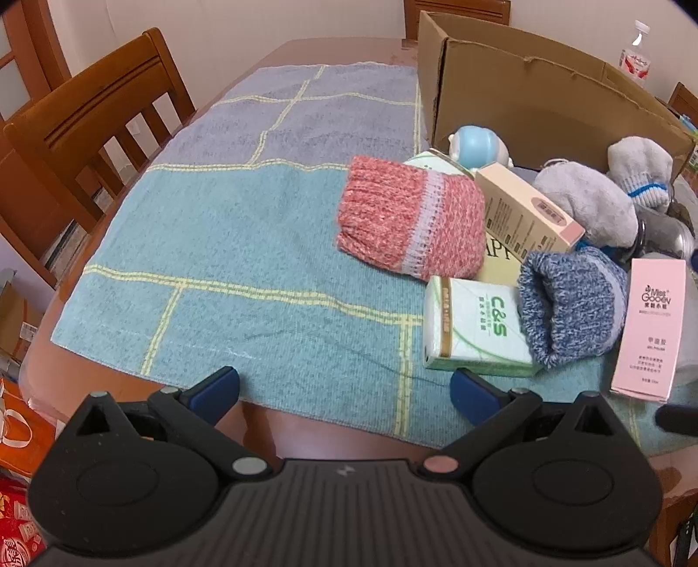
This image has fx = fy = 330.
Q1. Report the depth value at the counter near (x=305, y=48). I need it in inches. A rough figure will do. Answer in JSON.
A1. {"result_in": 20}

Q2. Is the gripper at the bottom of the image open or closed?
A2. It is open.

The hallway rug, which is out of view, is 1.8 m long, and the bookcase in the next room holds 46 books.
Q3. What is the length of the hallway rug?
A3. 1.8 m

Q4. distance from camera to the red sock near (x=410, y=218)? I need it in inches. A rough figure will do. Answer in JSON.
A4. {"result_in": 6}

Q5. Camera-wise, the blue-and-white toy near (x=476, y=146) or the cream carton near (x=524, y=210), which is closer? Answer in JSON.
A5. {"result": "cream carton"}

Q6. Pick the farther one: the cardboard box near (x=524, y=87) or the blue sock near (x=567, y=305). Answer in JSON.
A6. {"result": "cardboard box"}

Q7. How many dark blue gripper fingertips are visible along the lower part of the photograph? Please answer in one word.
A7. Two

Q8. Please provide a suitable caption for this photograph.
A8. Knitted items, small boxes and a large cardboard box rest on a table covered with a blue cloth.

